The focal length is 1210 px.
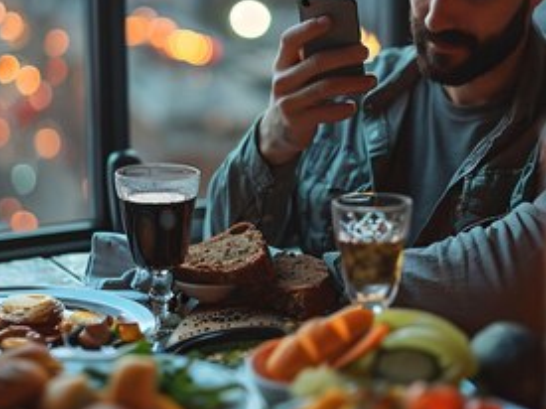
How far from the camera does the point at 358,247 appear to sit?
134cm

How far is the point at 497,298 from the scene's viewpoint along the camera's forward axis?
163 cm

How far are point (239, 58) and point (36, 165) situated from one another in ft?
1.73

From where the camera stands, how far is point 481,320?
1627mm

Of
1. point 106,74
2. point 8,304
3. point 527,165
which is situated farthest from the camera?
point 106,74

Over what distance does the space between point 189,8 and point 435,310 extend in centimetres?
114

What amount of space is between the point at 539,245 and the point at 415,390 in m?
0.66

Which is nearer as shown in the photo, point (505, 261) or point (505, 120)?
point (505, 261)

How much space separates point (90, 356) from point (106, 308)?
0.26 m

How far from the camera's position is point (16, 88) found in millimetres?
2428

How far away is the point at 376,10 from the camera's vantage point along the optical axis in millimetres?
2692

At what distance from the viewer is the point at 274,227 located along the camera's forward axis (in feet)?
6.84

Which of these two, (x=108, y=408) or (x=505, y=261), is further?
(x=505, y=261)

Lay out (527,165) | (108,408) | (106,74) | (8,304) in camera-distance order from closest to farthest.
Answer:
(108,408), (8,304), (527,165), (106,74)

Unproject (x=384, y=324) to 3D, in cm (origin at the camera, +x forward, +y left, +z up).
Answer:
(124, -11, -12)

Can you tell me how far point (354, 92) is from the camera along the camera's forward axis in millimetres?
1918

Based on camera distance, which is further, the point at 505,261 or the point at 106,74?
the point at 106,74

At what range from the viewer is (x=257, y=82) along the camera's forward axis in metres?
2.74

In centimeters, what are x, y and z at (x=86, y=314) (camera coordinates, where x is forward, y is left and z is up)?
(155, 24, -14)

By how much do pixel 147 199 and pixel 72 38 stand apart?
95 centimetres

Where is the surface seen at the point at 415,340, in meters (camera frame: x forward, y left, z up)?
(1.20, -0.14, -0.13)

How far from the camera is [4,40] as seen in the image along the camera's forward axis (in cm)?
240

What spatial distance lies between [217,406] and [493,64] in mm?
1066
